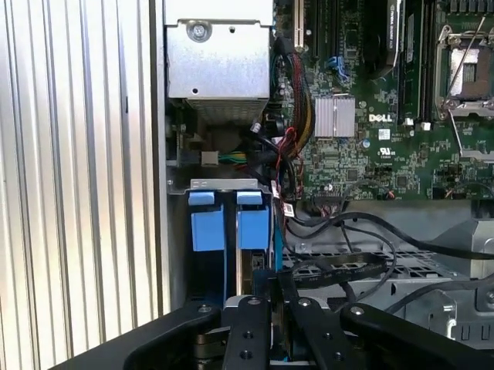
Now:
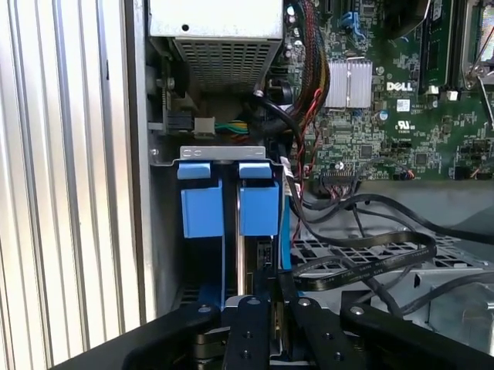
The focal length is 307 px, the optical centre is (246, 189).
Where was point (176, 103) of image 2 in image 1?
[187, 141]
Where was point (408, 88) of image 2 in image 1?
[388, 119]
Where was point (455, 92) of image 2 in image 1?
[428, 123]
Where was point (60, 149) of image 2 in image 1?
[85, 173]
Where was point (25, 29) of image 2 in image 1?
[59, 73]
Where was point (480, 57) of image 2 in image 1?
[449, 92]
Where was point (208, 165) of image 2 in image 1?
[212, 193]
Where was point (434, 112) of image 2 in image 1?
[412, 140]
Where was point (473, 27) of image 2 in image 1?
[443, 67]
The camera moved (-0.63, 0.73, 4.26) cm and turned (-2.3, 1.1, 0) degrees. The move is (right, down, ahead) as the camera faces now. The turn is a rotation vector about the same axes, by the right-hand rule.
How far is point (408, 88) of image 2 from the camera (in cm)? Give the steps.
Same point in image 1: (388, 119)
Lens distortion: small
Without the rotation = (388, 119) rotated by (2.3, -1.1, 0) degrees = (382, 107)
Shift in x = 382 − 408 = -26 px
Pixels from centre = 382 − 246 = 136 px
Depth = (focal length × move right − pixels from centre × move ahead) / shift = (307 × (-0.63) − 136 × 4.26) / (-26) = (-193.41 − 579.36) / (-26) = -772.77 / (-26) = 29.7 cm
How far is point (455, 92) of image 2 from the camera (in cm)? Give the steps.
Same point in image 1: (428, 123)
Lens distortion: small
Without the rotation = (428, 123) rotated by (2.3, -1.1, 0) degrees = (422, 111)
Shift in x = 422 − 455 = -33 px
Pixels from centre = 422 − 246 = 176 px
Depth = (focal length × move right − pixels from centre × move ahead) / shift = (307 × (-0.63) − 176 × 4.26) / (-33) = (-193.41 − 749.76) / (-33) = -943.17 / (-33) = 28.6 cm
